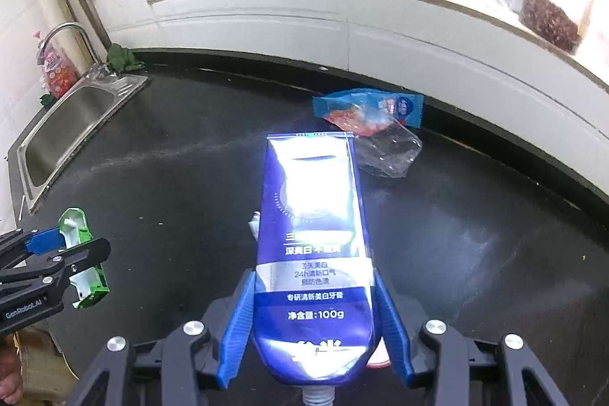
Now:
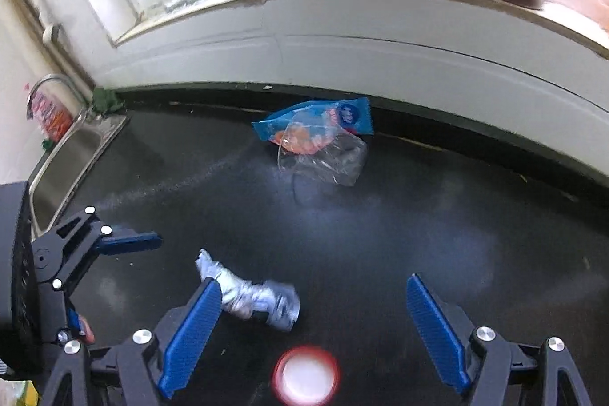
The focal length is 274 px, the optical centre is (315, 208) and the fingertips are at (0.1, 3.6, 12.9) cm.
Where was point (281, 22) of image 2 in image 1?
[356, 11]
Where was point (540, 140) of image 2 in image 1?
[555, 154]
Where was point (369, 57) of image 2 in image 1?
[431, 61]
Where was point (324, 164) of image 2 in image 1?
[374, 148]
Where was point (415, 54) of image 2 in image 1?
[471, 67]
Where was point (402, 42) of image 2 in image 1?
[461, 55]
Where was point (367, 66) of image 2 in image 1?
[427, 68]
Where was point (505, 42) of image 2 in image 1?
[544, 74]
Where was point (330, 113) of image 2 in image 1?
[388, 103]
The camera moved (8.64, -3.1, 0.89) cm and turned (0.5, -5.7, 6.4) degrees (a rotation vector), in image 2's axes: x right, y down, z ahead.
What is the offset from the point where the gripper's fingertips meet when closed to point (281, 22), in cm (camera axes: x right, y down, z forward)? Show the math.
Match in image 1: (356, 11)
Lens distortion: too large to triangulate
Estimated depth ≈ 24.6 cm
Right of the camera ≈ -3.7 cm
Down from the camera ≈ -20.3 cm
Offset = (right, down, depth) - fingertips = (-3.7, -20.3, 24.6) - (0.1, 3.6, 12.9) = (-3.8, -23.9, 11.7) cm
If I closed now, would that point be between the fingertips? no
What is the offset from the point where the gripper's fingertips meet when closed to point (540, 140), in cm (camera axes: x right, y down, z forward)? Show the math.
Match in image 1: (555, 154)
Lens distortion: too large to triangulate
Estimated depth ≈ 20.5 cm
Right of the camera ≈ 23.3 cm
Down from the camera ≈ -7.1 cm
Offset = (right, down, depth) - fingertips = (23.3, -7.1, 20.5) - (0.1, 3.6, 12.9) = (23.2, -10.7, 7.6) cm
If I closed now, would that point be between the fingertips? no
